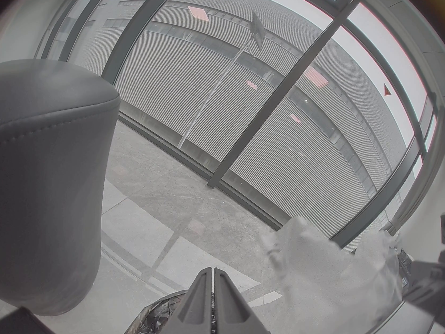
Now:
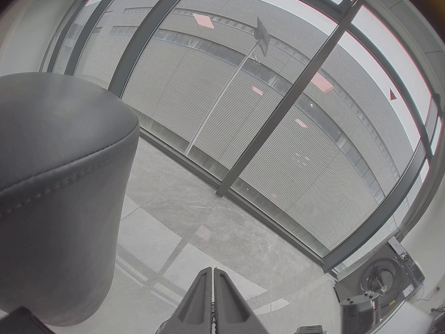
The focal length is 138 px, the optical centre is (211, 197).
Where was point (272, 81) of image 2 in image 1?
[267, 76]
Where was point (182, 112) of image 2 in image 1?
[174, 104]
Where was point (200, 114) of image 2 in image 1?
[192, 106]
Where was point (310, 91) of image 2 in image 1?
[305, 86]
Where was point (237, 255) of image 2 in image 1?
[228, 246]
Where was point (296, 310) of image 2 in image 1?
[288, 302]
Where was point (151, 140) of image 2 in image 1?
[143, 132]
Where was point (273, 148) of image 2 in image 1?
[265, 141]
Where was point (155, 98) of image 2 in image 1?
[148, 90]
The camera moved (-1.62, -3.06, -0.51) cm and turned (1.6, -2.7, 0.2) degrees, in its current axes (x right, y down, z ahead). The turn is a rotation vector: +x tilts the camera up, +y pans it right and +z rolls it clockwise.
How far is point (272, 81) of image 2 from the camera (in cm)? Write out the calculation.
In image 1: (267, 76)
Lens distortion: too large to triangulate
Depth ≈ 75.6 cm
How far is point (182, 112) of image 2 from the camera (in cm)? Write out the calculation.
In image 1: (174, 104)
Lens distortion: too large to triangulate
Depth ≈ 105.2 cm
